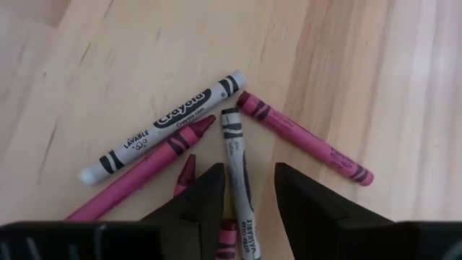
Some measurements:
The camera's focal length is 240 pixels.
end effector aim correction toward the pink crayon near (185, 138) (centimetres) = left: 2.9, up: 1.9
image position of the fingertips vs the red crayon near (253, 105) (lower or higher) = lower
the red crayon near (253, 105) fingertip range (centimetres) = 3.0
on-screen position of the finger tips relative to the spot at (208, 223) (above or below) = above
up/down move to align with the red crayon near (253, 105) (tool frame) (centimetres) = up: 2.9
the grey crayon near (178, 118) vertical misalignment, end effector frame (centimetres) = up: 2.6
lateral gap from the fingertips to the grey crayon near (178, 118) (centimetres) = left: 3.2
